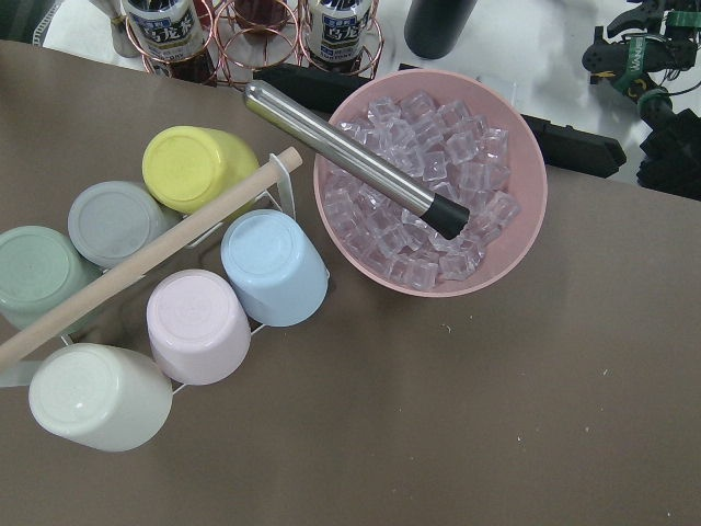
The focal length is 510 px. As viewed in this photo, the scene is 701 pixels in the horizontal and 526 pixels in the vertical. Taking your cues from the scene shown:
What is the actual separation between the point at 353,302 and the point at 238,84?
0.305m

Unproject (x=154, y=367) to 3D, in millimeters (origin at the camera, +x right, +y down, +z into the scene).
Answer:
(-145, 75, 378)

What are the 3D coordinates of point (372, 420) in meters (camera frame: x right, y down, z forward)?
(0.021, 0.146, 0.482)

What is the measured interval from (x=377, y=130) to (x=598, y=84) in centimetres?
41.0

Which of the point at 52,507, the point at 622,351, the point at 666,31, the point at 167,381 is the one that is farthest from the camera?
the point at 666,31

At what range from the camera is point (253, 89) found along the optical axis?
38.1cm

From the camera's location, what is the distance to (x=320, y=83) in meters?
0.487

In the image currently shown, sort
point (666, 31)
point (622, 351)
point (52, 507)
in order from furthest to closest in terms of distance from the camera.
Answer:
point (666, 31) → point (622, 351) → point (52, 507)

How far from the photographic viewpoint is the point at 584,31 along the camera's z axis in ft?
2.275

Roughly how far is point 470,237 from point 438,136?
97 mm

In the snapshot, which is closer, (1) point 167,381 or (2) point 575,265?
(1) point 167,381

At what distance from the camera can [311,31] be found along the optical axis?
49.9 cm

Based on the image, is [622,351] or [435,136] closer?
[435,136]

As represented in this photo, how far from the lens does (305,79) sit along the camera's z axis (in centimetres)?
48.4

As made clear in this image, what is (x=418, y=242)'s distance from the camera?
46.7 cm

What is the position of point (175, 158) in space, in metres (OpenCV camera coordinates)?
(-0.117, -0.072, 0.340)

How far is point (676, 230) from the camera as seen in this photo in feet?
1.786

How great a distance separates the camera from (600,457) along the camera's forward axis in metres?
0.497

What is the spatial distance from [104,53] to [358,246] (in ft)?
1.381

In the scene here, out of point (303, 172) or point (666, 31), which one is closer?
point (303, 172)

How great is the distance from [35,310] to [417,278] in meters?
0.288

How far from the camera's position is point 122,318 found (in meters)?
0.474

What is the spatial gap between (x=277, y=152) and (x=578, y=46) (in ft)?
1.501
